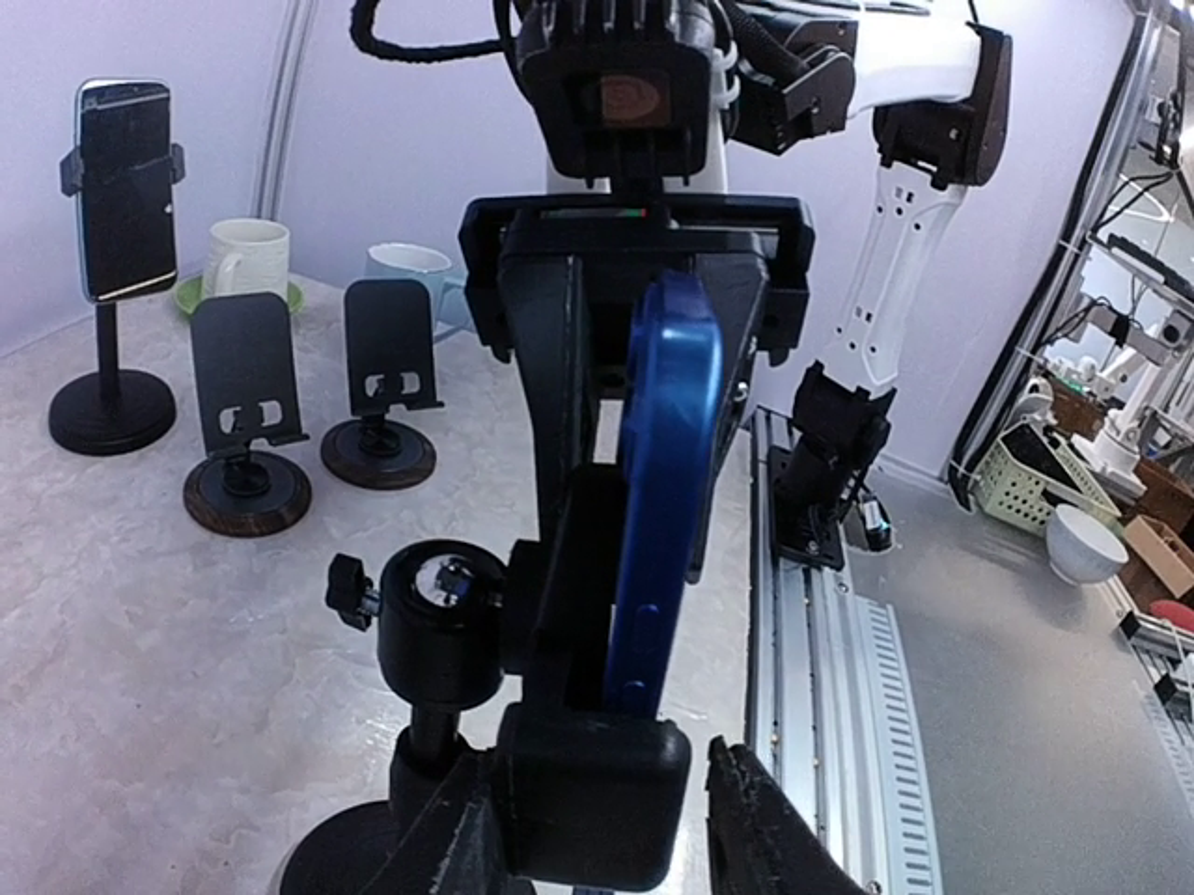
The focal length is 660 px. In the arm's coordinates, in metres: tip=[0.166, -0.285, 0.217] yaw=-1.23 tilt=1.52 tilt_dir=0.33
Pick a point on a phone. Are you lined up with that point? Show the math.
Phone: at (122, 116)
Where the gripper would land if lowered vertically: (607, 774)
Gap right in the image ≈ -0.320 m
Gap up in the image ≈ 0.306 m
Image right, in the arm's axes = (cos(yaw), sin(yaw)) = (cos(-1.23), sin(-1.23)) = (0.334, -0.942)
Image up, in the arm's axes = (-sin(yaw), cos(yaw)) = (0.942, 0.334)
Move = gap right × image right + gap up × image up = -0.320 × (0.334, -0.942) + 0.306 × (0.942, 0.334) = (0.181, 0.404) m
New position = tip + move = (0.166, -0.285) + (0.181, 0.404) = (0.347, 0.119) m
Length of the move = √(0.181² + 0.404²) = 0.443 m
Lined up (within 0.02 m)? 0.443 ≥ 0.02, so no
